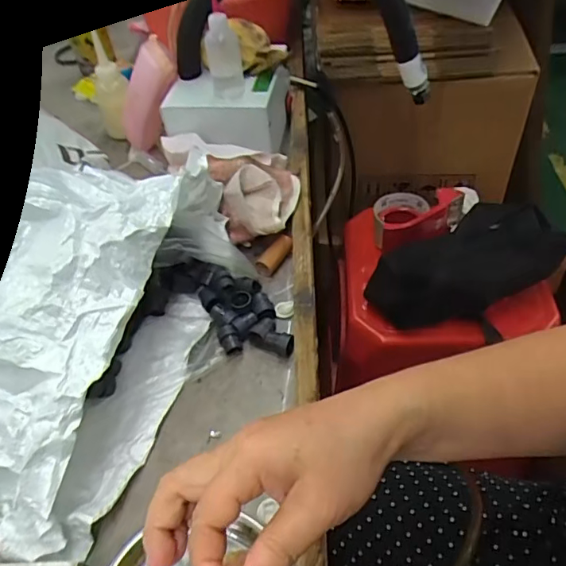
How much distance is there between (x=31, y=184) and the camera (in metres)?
0.433

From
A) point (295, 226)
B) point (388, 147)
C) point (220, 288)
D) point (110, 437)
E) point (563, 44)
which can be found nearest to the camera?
point (110, 437)

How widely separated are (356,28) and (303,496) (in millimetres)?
799

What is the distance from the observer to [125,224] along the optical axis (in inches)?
15.75

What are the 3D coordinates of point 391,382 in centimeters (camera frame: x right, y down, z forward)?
(6.0, 5.5, 28.3)

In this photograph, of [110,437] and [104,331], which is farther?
[110,437]

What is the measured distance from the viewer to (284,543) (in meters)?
0.238

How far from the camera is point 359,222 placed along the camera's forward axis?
2.804ft

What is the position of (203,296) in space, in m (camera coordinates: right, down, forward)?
(-0.078, 0.013, 0.509)

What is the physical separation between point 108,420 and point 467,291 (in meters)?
0.441

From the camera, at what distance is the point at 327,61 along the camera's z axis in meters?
0.823

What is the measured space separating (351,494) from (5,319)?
0.283m

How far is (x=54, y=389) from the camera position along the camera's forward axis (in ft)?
1.146

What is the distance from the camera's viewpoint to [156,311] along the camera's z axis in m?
0.502

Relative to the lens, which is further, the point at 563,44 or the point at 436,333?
the point at 563,44

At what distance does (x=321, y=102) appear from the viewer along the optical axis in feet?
2.651

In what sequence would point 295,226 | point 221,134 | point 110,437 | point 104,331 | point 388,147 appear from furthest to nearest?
point 388,147 → point 221,134 → point 295,226 → point 110,437 → point 104,331

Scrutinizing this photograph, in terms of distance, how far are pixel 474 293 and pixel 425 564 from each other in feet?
1.092

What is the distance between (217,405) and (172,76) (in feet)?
1.373

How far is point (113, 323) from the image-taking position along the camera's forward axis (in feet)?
1.231

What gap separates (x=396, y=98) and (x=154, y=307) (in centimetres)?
56.5

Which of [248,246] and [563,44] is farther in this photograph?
[563,44]

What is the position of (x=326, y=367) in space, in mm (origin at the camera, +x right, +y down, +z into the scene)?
(93, 183, 1108)
